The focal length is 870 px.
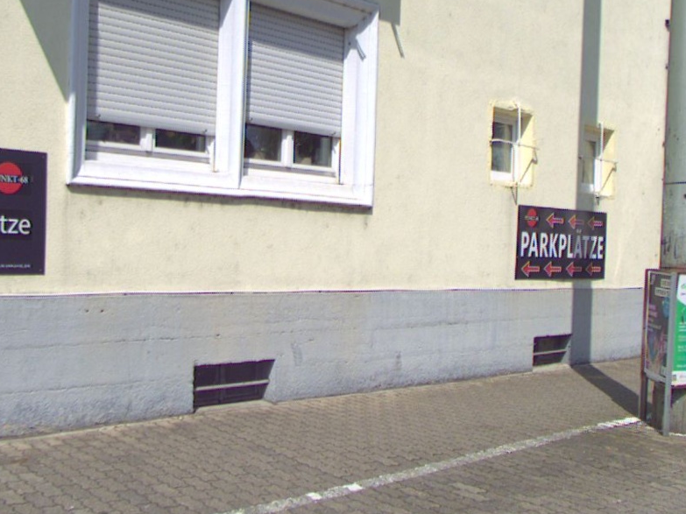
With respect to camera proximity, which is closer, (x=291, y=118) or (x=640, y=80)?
(x=291, y=118)

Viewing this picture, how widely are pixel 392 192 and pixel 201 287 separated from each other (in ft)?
7.86

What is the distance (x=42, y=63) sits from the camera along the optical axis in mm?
5741

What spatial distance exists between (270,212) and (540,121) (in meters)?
4.18

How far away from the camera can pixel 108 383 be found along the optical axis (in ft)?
20.0

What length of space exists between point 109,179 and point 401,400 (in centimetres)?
326

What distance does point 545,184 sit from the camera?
10.2 metres

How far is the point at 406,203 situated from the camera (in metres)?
8.51

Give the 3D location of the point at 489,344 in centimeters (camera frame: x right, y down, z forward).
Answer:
(154, 90, 944)

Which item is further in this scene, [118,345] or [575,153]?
[575,153]

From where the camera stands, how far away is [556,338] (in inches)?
423

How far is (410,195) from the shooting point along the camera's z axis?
8.56 metres

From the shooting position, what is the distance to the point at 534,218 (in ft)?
33.0

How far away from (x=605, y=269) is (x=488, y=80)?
10.6 ft

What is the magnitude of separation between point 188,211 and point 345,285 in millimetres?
1858

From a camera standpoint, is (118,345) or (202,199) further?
(202,199)

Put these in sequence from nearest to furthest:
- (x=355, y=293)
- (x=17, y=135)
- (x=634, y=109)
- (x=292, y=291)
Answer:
(x=17, y=135)
(x=292, y=291)
(x=355, y=293)
(x=634, y=109)

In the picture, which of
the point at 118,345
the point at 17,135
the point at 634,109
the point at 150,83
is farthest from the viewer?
the point at 634,109

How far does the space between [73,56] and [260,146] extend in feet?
6.87

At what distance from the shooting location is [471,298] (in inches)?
362

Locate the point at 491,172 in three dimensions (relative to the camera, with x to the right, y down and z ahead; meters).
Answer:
(1.56, -0.87, 9.44)

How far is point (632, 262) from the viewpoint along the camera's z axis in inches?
463

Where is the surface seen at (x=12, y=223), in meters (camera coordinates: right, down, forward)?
(-2.17, -0.21, 5.53)
